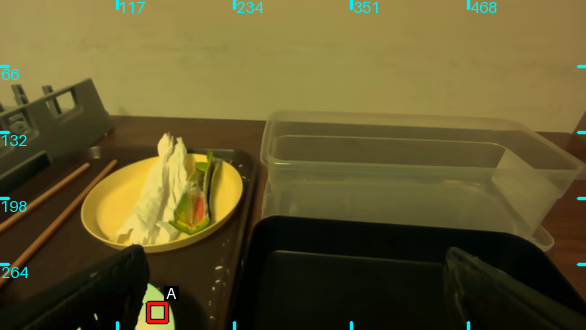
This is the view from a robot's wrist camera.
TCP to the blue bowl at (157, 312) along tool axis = 7.8 centimeters
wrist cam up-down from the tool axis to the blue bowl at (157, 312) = Down: 11.6 centimeters
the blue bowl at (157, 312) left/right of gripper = Left
